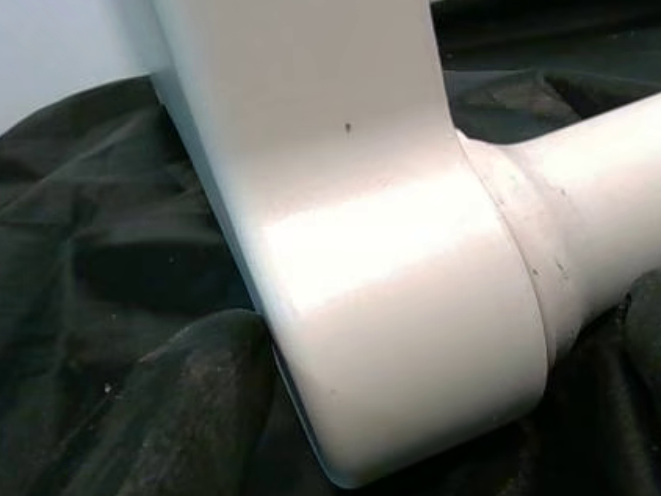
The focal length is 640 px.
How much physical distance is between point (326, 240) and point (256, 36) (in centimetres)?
2.7

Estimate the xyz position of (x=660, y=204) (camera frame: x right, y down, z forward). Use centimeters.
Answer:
(5.5, -0.7, 10.0)

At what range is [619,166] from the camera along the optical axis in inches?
3.94

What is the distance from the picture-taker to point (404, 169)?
3.37 inches

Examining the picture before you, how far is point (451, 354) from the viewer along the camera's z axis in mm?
82

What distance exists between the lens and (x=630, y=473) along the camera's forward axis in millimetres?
87

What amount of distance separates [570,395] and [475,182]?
0.139ft

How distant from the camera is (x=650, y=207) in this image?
10.0cm

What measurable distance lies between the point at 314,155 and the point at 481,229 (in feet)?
0.079

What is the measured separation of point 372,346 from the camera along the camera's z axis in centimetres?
8.1

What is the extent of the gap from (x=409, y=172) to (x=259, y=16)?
27 millimetres

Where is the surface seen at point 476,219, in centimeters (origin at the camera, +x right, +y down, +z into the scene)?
(2.0, -0.4, 8.3)

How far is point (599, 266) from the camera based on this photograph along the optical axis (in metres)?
0.097

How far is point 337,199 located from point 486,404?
1.37 inches

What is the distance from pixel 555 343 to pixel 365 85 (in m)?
0.047

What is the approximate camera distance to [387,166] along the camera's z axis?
3.37 inches

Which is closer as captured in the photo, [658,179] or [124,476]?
[124,476]

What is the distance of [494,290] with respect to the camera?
0.082 m

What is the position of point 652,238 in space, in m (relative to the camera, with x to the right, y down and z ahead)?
(0.053, -0.002, 0.100)

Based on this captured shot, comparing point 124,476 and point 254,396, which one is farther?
point 254,396

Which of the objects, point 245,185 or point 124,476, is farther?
point 245,185
